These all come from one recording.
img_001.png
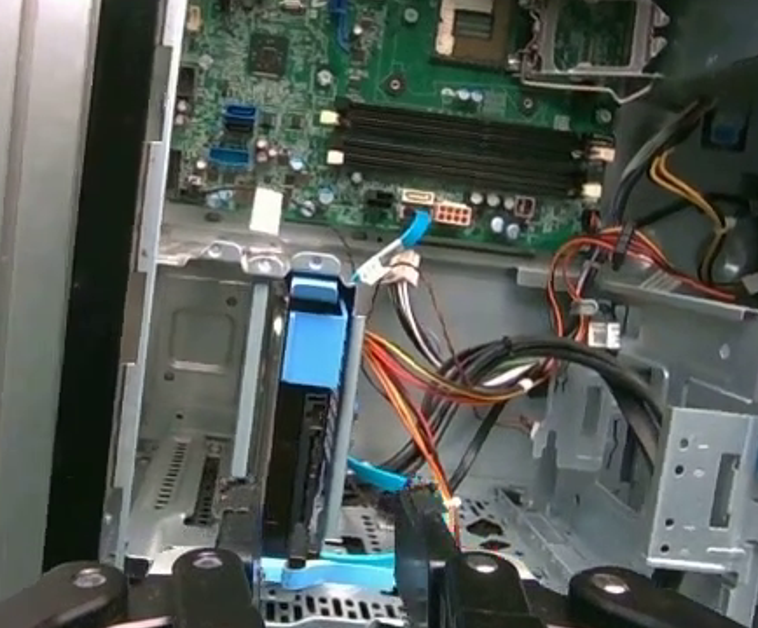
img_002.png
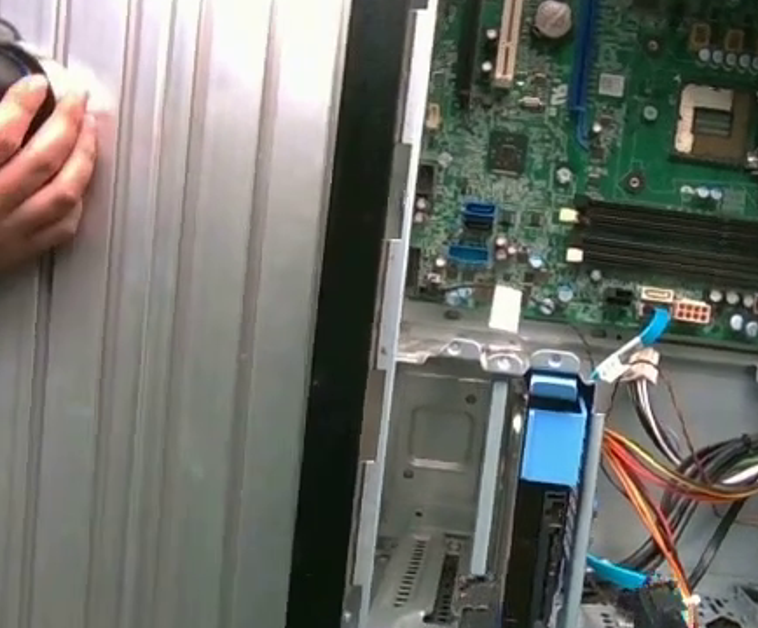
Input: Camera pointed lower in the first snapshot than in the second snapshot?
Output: Yes
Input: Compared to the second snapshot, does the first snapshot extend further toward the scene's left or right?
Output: Right
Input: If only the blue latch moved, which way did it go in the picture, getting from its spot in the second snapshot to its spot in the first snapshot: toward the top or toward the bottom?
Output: Toward the top
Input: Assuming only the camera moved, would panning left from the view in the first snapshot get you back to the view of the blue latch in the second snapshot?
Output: Yes
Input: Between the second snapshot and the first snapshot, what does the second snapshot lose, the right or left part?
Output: Right
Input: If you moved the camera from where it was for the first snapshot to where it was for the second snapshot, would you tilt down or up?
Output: Up
